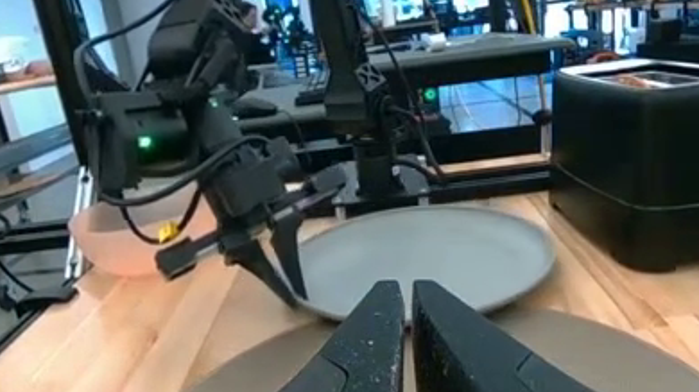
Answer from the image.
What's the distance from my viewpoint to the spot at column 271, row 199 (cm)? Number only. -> 49.3
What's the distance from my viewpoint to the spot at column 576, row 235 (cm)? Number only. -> 60.3
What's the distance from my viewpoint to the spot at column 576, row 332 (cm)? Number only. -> 43.6
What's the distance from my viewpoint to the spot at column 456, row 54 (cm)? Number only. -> 116.1
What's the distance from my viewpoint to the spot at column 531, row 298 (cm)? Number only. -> 49.7
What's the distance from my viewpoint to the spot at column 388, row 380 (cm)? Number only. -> 6.7
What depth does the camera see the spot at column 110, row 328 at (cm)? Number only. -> 54.9
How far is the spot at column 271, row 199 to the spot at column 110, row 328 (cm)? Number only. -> 20.9
